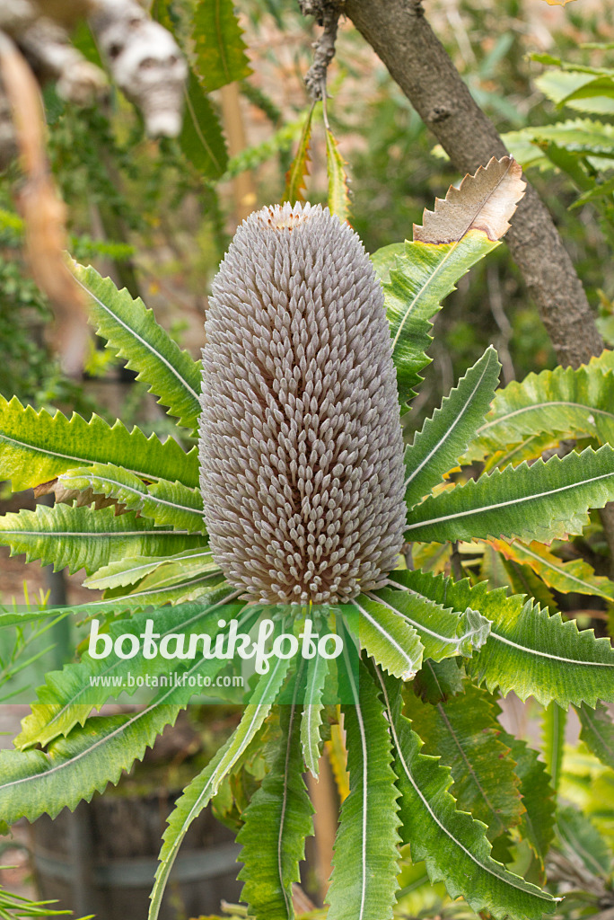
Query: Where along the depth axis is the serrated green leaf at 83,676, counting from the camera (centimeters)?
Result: It's 36.2 cm away.
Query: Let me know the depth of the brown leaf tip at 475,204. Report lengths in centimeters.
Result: It's 39.4 cm away.
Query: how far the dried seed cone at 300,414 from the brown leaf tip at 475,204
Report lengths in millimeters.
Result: 113 mm or so.
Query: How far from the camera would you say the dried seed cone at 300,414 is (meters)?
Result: 0.351 m or so.
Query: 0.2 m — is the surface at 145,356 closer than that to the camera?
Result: no
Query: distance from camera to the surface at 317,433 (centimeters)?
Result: Estimated at 35.3 cm.
